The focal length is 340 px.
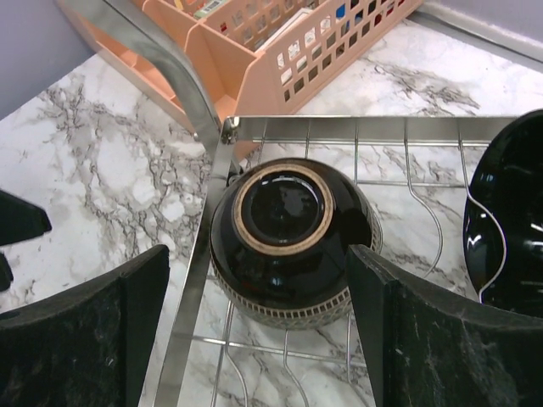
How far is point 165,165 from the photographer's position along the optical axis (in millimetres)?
346

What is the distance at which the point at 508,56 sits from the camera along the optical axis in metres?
0.342

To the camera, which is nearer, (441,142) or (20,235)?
(20,235)

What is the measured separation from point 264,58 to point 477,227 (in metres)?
0.202

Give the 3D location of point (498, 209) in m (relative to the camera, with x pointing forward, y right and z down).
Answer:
(0.212, 0.145, 0.003)

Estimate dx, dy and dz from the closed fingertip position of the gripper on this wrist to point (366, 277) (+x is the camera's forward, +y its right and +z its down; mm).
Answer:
(-30, 40, 8)

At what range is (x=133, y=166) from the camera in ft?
1.160

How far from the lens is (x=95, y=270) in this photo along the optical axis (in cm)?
30.5

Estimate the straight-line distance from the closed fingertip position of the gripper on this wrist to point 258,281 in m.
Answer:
0.033

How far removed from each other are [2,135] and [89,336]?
459 millimetres

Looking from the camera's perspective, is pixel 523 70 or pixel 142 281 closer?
pixel 142 281

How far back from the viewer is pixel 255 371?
24.4 cm

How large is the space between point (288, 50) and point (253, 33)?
8.5 cm

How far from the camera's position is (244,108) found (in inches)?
11.33

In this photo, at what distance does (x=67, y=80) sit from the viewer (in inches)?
17.48

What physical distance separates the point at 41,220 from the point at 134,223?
0.542ft

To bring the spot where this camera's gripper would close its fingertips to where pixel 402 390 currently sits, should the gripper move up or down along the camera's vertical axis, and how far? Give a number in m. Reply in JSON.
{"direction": "down", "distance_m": 0.032}

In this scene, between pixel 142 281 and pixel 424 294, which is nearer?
pixel 424 294

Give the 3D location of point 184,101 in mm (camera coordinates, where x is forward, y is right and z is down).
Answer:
(226, -60, -71)

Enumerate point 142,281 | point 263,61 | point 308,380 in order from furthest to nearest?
point 263,61 > point 308,380 > point 142,281

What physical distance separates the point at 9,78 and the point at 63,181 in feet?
0.662

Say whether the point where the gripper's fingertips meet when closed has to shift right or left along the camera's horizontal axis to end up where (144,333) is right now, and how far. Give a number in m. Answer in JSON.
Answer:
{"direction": "left", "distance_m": 0.038}

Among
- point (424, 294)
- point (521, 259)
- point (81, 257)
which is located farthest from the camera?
point (81, 257)

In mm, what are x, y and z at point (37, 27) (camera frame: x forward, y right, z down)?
(427, -304, -229)

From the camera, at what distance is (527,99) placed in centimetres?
31.0

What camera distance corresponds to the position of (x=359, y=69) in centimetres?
36.2

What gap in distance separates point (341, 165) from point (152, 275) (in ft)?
0.735
